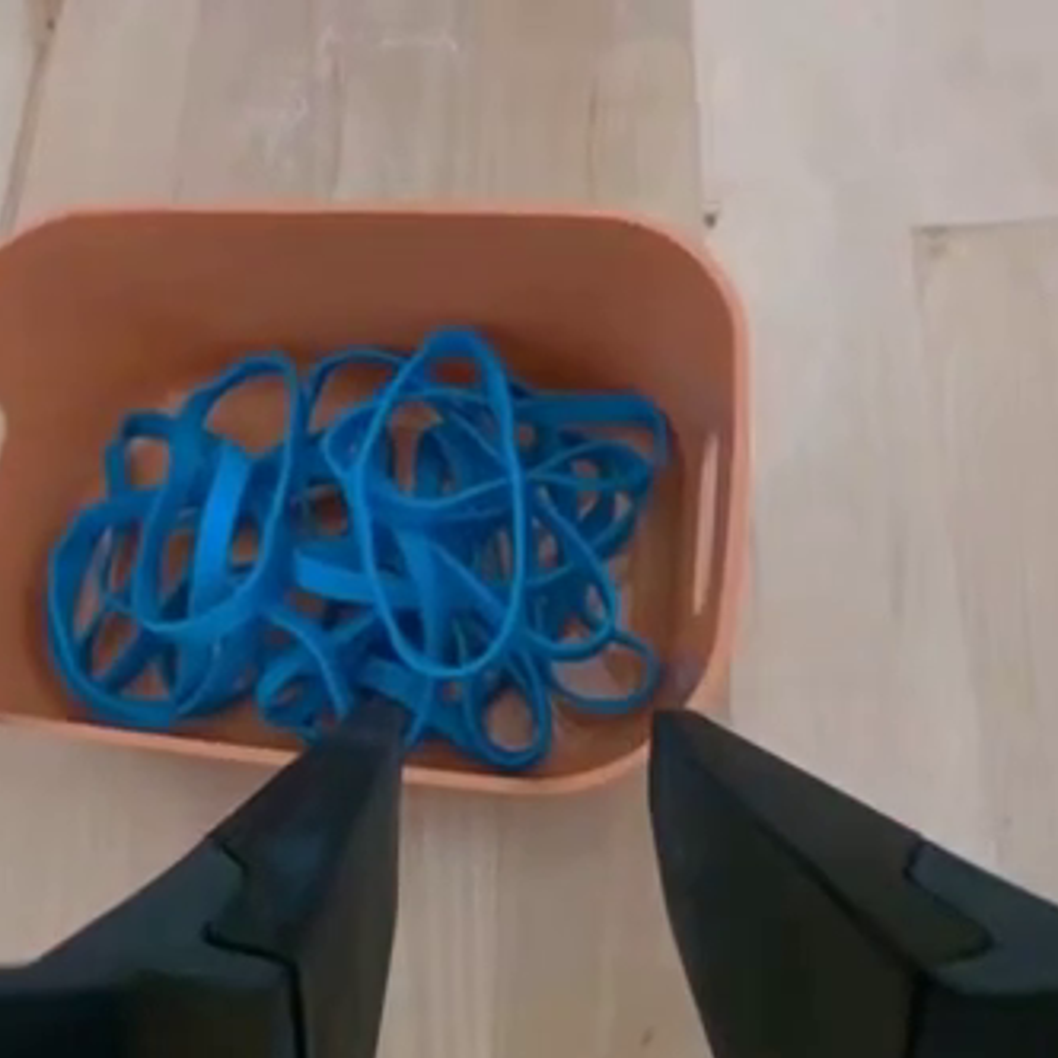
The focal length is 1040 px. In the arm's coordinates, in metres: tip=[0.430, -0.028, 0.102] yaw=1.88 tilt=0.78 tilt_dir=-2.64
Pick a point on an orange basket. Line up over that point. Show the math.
Orange basket: pixel (100, 313)
Going straight down, the gripper lands at: (580, 878)
Error right in the picture ≈ -0.094 m
Error up in the picture ≈ 0.115 m
Picture right, in the arm's axes = (cos(yaw), sin(yaw)) = (cos(1.88), sin(1.88)) = (-0.304, 0.953)
Picture up, in the arm's axes = (-sin(yaw), cos(yaw)) = (-0.953, -0.304)
Move = error right * picture right + error up * picture up = -0.094 * (-0.304, 0.953) + 0.115 * (-0.953, -0.304) = (-0.081, -0.125) m
Goal = tip + move = (0.430, -0.028) + (-0.081, -0.125) = (0.349, -0.153) m
Length of the move = sqrt((-0.081)^2 + (-0.125)^2) = 0.149 m
Lined up already (within 0.02 m)? 0.149 >= 0.02, so no
